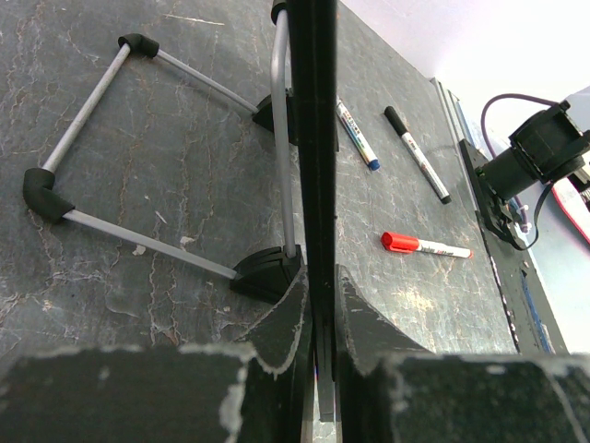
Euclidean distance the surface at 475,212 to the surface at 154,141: 41 cm
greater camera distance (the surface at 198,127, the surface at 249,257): the surface at 198,127
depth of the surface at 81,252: 18 cm
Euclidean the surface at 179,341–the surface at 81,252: 6 cm
